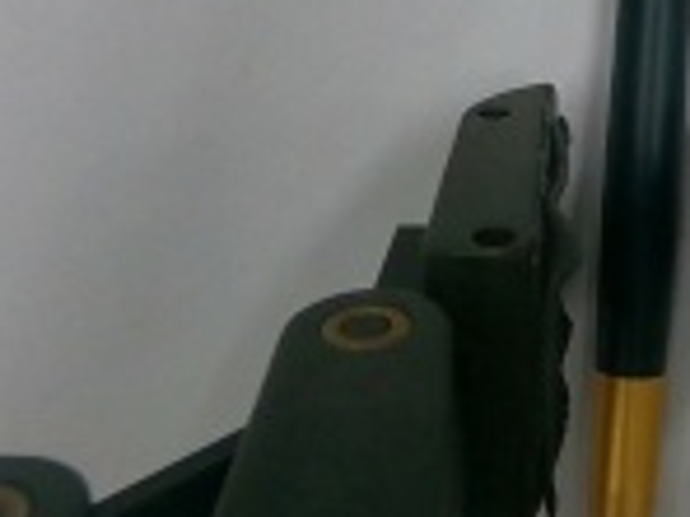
Given 20 cm, is the spot at column 11, row 142 nearer the camera than that?
Options: Yes | No
Yes
Distance from the spot at column 282, row 421 to the spot at column 165, row 2?
Options: 11.0 cm | 18.7 cm | 6.4 cm | 3.7 cm
6.4 cm
So how far away from us is the spot at column 361, row 25 in this picture?
Options: 10.8 cm | 7.7 cm | 5.5 cm
10.8 cm
Can you estimate how far the spot at column 123, row 244 is from the spot at column 538, row 468?
Options: 9.2 cm | 5.8 cm | 3.6 cm
5.8 cm
Can you tell how far the spot at column 282, row 421 is from the camera?
Options: 6.1 cm | 9.0 cm
6.1 cm
Looking at this photo, is the spot at column 538, row 468 or the spot at column 165, row 2 farther from where the picture was taken?
Options: the spot at column 165, row 2 | the spot at column 538, row 468
the spot at column 165, row 2
